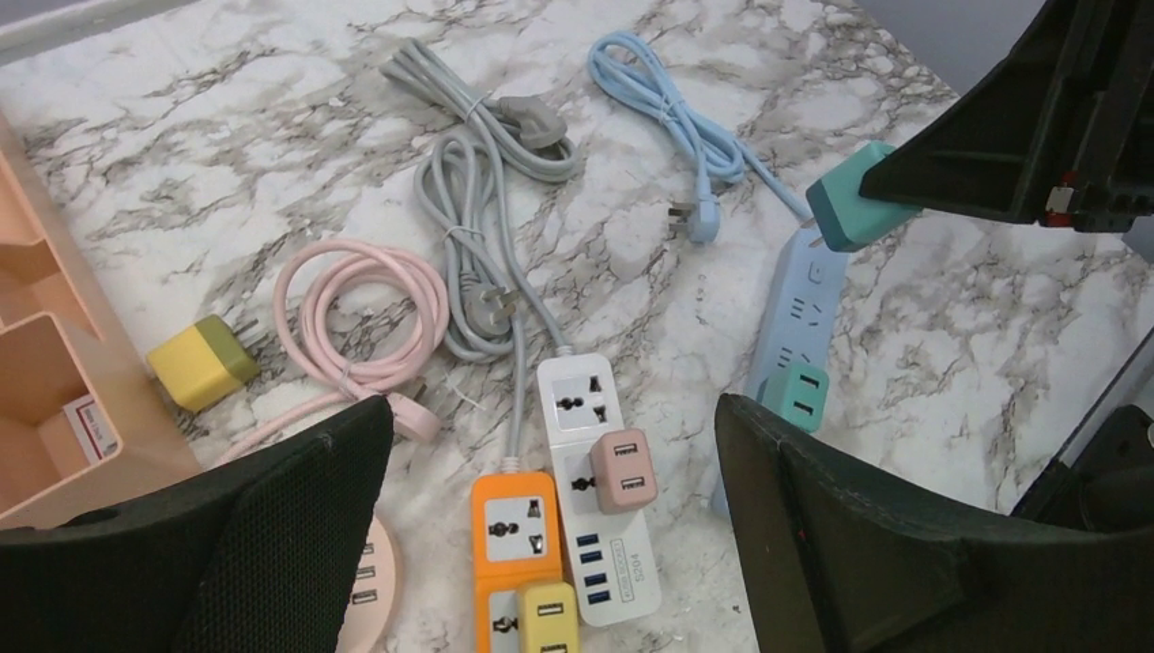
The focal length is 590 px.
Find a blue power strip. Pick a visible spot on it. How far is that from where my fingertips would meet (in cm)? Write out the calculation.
Where the fingertips would meet: pixel (553, 407), depth ≈ 14.9 cm
Blue power strip: pixel (795, 336), depth ≈ 41.4 cm
Forward = object depth - fingertip depth = 41.4 - 14.9 = 26.5 cm
Right of the fingertips ≈ 15.7 cm
Down from the fingertips ≈ -1.6 cm
Straight-line distance = √(forward² + right² + down²) = √(26.5² + 15.7² + (-1.6)²) = 30.8 cm
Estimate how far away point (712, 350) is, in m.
0.431
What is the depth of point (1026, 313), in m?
0.495
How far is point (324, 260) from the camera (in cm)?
40.7
